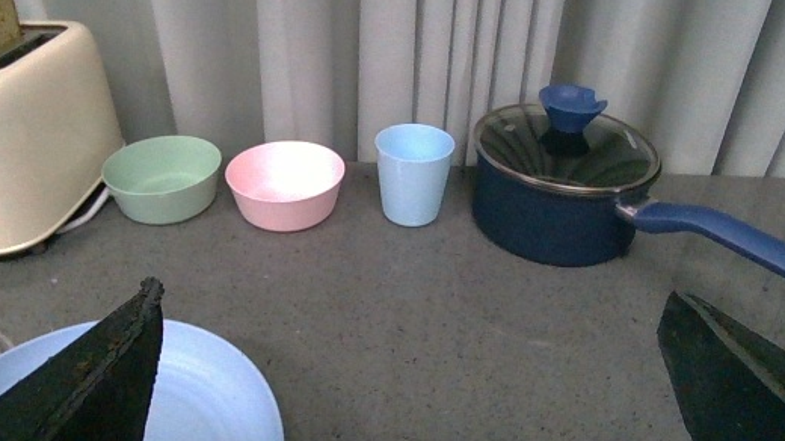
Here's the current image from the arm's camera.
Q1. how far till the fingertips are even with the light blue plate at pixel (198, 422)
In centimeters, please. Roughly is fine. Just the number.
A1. 17

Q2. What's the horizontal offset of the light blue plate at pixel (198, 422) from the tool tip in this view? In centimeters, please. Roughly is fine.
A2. 11 left

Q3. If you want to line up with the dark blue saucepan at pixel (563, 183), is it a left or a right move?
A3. right

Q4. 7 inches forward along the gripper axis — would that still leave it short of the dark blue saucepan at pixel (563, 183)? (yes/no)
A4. Yes.

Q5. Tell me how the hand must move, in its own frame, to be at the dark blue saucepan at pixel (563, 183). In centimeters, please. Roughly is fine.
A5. 16 right, then 19 down, then 35 forward

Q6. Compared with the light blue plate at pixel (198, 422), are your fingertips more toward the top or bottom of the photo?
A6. Top.

